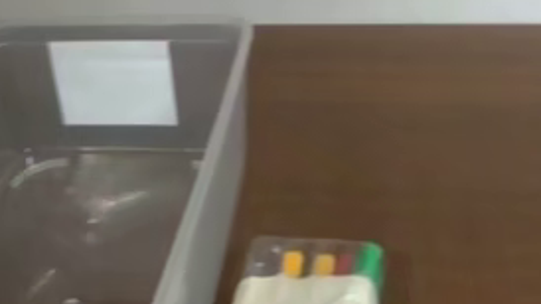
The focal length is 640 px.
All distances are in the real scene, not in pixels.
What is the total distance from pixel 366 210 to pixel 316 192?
1.38 inches

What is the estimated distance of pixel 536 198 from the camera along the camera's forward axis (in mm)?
388

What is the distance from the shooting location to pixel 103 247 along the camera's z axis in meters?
0.38

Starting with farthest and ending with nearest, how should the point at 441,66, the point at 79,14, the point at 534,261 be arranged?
the point at 79,14, the point at 441,66, the point at 534,261

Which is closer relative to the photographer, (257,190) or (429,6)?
(257,190)

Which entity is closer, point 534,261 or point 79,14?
point 534,261

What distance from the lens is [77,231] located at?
1.295 feet

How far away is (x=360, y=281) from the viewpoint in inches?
11.63

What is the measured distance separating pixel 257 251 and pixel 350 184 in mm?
101

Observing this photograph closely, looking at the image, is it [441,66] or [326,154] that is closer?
[326,154]

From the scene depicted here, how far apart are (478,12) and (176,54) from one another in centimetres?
32.4

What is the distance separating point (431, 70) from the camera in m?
0.53

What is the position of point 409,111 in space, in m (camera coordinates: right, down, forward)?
(0.105, -0.031, 0.482)

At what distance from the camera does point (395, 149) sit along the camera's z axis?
44.3 centimetres

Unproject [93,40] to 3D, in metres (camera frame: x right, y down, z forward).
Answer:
(-0.117, -0.074, 0.420)

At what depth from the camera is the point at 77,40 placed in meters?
0.42

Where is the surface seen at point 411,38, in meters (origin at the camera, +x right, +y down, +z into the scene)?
(0.132, -0.106, 0.590)

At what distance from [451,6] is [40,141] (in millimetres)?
387

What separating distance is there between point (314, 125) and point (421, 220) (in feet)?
0.41

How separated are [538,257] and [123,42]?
0.28 m

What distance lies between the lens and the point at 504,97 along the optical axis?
1.603 ft

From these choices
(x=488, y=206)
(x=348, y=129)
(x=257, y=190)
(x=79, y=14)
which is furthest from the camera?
(x=79, y=14)

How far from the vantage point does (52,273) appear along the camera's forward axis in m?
0.37
